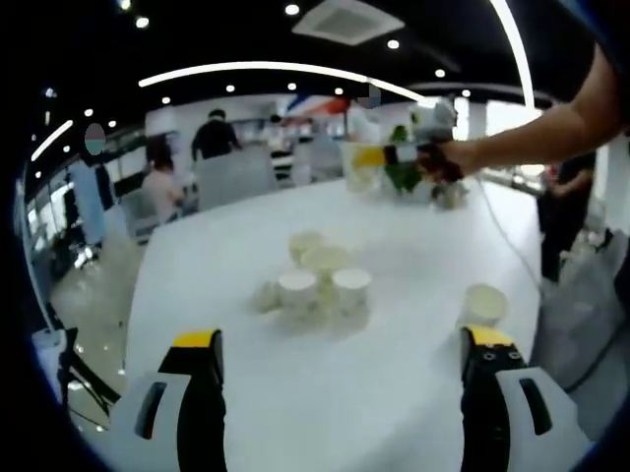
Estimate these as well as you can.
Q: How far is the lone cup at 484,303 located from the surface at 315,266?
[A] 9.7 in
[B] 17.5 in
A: [A]
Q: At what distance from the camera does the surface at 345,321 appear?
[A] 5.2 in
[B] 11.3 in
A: [B]
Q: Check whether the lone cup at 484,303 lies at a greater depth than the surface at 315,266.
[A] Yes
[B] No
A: [B]
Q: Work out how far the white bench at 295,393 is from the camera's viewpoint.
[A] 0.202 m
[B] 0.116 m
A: [A]
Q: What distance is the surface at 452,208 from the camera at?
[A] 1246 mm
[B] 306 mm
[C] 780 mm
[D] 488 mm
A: [C]
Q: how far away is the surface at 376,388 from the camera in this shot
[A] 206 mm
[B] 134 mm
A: [A]
